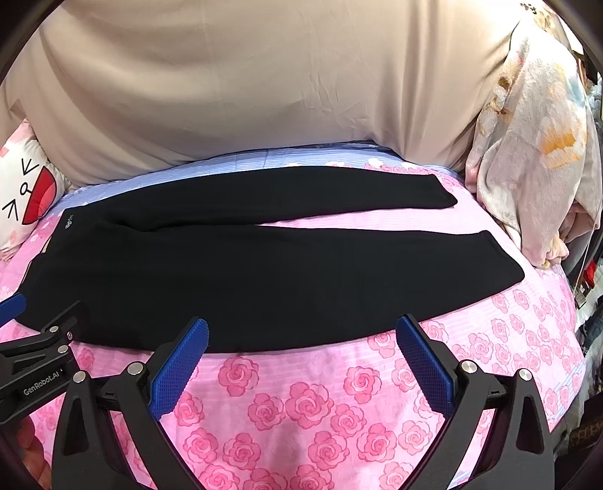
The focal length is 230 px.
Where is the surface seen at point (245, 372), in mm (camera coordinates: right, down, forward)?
(-52, 108, 184)

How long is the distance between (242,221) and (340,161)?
11.63 inches

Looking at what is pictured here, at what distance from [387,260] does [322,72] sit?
369mm

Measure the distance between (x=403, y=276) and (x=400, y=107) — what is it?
41.3cm

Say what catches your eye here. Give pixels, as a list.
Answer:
- floral blanket (534,158)

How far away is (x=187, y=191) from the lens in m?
0.365

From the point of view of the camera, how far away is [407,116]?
1.454ft

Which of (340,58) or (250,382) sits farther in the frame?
(340,58)

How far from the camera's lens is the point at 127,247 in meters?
0.280

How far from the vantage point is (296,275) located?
0.259 meters

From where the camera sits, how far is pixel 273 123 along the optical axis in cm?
43.2

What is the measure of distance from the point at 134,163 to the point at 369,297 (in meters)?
0.620

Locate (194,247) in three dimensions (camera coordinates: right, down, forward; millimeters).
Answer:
(-144, -6, 287)

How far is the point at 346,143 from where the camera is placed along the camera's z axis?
54.2 centimetres

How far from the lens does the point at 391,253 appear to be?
11.37 inches

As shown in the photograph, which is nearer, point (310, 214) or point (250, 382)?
point (250, 382)

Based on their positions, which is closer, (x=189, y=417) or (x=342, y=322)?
(x=189, y=417)

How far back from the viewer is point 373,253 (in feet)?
0.945
